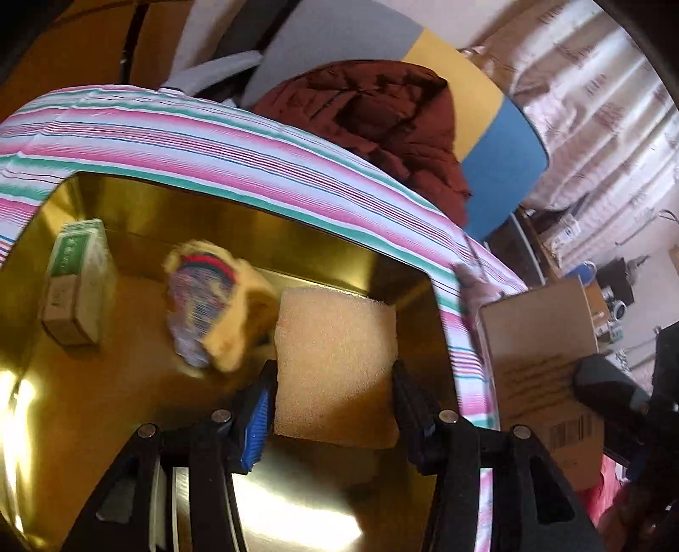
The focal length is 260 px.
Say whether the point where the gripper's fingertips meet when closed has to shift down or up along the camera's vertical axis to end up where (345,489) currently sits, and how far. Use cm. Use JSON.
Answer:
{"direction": "down", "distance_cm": 8.3}

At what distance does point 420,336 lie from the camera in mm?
176

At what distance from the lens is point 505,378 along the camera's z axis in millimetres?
75

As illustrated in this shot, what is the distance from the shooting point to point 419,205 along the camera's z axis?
34.4 cm

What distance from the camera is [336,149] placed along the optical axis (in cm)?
30.9

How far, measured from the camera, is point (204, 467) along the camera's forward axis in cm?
5.2

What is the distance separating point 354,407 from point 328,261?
0.319 feet

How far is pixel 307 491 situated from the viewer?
11.7 cm

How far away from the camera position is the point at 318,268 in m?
0.17

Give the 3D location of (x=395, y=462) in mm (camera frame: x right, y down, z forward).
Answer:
(42, 114, 150)

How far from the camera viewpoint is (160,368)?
0.372ft

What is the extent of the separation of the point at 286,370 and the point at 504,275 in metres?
0.47

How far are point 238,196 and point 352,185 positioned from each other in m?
0.14

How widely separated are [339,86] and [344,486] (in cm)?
80.9

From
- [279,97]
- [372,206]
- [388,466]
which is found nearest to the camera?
[388,466]

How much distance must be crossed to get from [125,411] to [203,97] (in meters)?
0.98

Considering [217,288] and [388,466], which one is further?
[388,466]

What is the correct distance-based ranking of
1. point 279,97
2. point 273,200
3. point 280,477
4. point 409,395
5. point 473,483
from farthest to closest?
point 279,97 → point 273,200 → point 280,477 → point 409,395 → point 473,483

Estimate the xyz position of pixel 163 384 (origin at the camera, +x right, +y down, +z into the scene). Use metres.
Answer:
(-0.090, 0.047, 0.110)

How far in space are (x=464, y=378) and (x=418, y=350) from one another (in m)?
0.09

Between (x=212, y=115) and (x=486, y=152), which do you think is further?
(x=486, y=152)

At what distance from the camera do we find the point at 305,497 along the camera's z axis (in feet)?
0.38

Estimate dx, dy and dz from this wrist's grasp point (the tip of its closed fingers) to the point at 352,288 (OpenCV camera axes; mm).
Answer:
(14, -40, 63)

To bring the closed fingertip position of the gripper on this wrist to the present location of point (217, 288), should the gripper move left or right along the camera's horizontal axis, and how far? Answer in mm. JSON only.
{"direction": "left", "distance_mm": 49}

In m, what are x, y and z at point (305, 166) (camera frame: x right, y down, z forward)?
(-0.030, -0.141, 0.257)

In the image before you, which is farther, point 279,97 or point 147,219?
point 279,97

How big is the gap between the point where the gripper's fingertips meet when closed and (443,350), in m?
0.08
